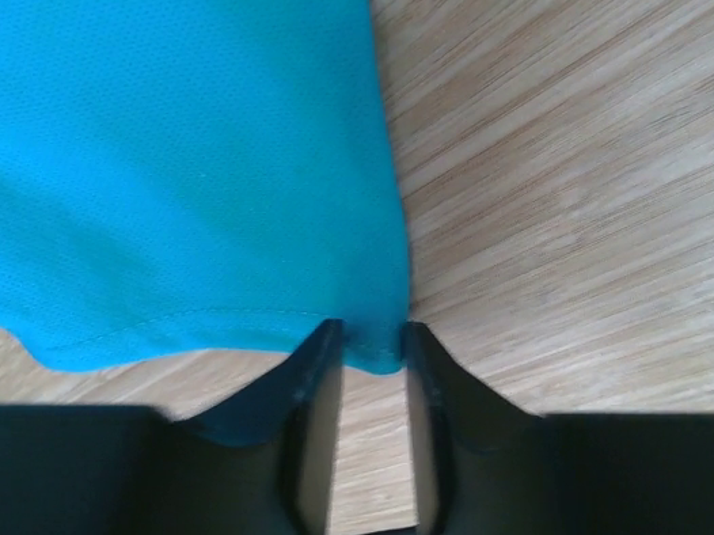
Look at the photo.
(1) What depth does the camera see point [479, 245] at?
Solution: 13.3 cm.
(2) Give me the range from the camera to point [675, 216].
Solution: 11.5 cm.
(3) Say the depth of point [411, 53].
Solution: 11.0 cm.
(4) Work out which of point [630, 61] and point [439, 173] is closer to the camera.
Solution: Point [630, 61].
